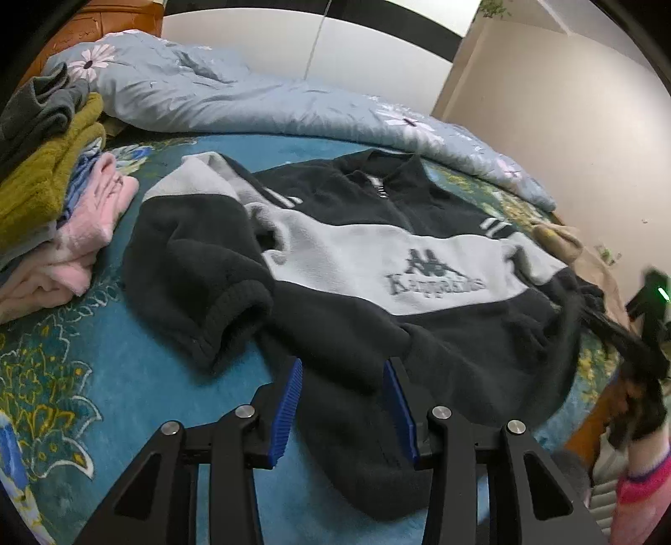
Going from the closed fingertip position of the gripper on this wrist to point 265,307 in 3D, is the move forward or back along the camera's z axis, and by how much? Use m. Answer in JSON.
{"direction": "forward", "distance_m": 0.027}

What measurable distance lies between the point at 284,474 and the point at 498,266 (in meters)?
0.348

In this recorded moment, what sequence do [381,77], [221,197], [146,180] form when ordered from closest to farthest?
1. [221,197]
2. [146,180]
3. [381,77]

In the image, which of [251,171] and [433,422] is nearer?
[433,422]

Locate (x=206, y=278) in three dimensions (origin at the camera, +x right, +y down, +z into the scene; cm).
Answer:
(-8.4, -0.9, 14.5)

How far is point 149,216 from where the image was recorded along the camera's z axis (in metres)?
0.174

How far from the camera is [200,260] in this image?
149 millimetres

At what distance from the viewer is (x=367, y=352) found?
16.9 centimetres

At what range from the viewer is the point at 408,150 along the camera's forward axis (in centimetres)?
60.1

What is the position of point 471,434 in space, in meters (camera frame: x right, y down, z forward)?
(0.040, 0.042, 0.062)

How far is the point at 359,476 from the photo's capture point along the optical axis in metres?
0.125

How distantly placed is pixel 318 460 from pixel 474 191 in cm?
69.7

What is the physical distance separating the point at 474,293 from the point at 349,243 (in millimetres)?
154

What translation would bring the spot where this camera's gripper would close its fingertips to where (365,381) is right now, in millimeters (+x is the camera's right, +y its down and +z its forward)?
(17, 23, 31)

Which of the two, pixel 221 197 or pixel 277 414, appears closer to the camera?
pixel 277 414

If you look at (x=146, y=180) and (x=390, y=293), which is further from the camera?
(x=146, y=180)

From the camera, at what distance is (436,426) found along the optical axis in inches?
2.71

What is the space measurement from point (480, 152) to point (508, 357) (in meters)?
0.809

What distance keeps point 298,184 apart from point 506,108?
315.5 centimetres

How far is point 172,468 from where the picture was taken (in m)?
0.046

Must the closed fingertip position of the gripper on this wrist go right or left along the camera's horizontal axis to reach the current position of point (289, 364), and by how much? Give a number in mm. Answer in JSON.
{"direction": "left", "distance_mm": 21}

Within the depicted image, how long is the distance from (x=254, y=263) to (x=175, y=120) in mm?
499

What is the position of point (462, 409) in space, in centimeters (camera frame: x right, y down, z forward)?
(9.5, 9.0, 16.8)

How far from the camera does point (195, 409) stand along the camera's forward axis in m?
0.138

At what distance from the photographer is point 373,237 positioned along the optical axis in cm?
28.6

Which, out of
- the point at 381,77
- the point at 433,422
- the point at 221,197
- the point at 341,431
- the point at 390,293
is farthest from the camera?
the point at 381,77

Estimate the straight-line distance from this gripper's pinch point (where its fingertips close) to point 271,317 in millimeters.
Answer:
69
